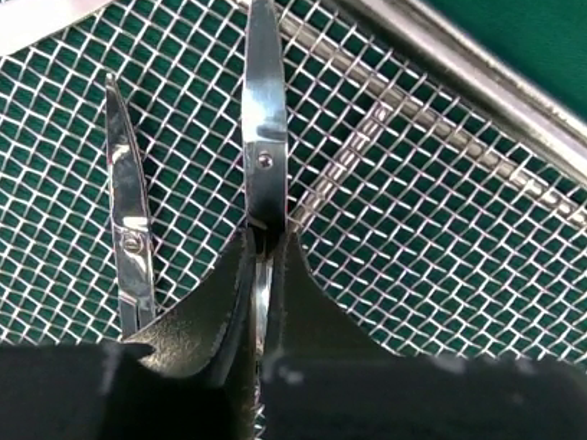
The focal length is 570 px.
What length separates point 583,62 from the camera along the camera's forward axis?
13.0 cm

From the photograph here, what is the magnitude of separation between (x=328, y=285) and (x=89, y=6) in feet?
0.31

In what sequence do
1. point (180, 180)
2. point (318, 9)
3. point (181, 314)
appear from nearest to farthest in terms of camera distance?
point (181, 314)
point (318, 9)
point (180, 180)

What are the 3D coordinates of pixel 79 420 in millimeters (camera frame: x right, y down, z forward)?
(-12, 11, 32)

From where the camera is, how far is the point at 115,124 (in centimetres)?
14.1

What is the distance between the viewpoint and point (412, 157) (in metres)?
0.14

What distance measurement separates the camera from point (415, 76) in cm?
13.2

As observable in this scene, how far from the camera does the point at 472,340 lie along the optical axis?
0.17 metres

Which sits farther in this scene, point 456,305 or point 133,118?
point 456,305

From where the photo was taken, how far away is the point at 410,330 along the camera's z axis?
0.557 ft

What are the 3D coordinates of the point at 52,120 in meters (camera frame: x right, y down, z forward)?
(-0.061, -0.025, 0.142)

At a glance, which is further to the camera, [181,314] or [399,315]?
[399,315]

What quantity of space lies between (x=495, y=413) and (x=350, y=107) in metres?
0.11

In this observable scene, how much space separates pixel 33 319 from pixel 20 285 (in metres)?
0.01

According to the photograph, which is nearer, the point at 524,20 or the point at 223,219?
the point at 524,20

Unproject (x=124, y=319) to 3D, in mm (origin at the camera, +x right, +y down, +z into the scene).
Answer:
(-50, 30, 171)

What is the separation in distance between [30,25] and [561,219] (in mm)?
141

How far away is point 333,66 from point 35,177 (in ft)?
0.28

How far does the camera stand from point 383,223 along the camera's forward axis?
15.2cm

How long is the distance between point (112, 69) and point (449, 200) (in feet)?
0.30

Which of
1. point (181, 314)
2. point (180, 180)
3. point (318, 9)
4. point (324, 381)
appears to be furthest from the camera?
point (180, 180)

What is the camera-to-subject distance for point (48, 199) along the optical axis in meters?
0.15

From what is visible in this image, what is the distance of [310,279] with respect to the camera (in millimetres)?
108
